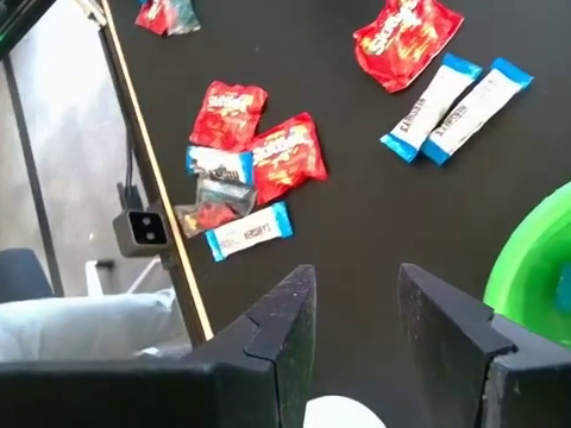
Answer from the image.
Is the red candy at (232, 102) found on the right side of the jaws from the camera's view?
nope
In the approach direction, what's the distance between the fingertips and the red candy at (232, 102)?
~33.0 cm
